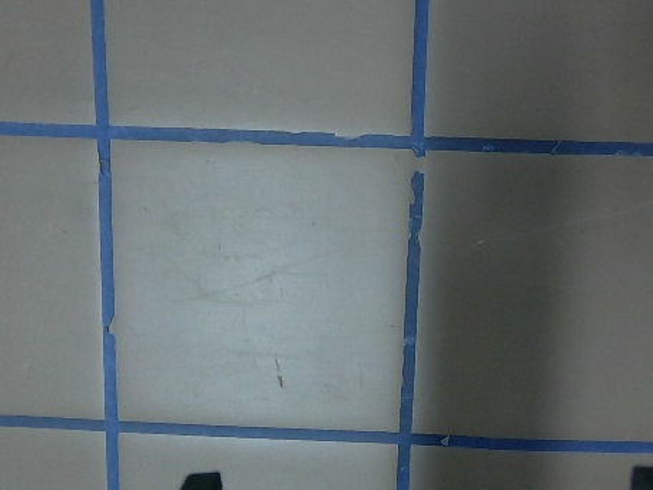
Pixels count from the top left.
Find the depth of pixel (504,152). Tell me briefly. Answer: Pixel (504,152) lies at roughly 49.2 centimetres from the camera.
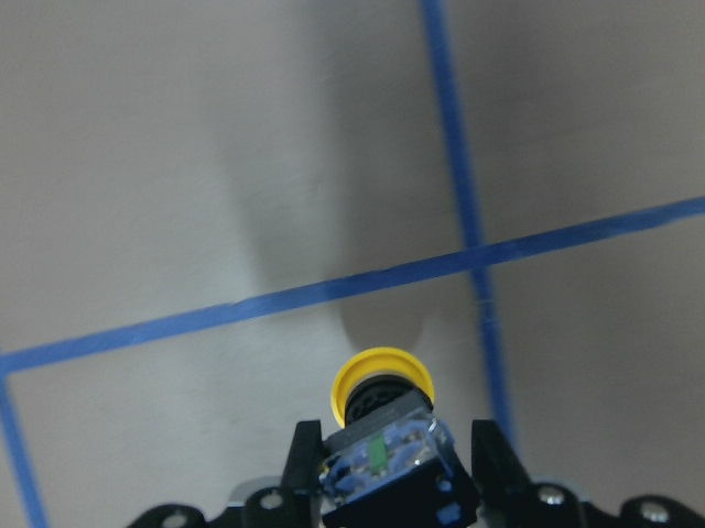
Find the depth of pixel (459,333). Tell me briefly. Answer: Pixel (459,333) lies at roughly 26.7 centimetres from the camera.
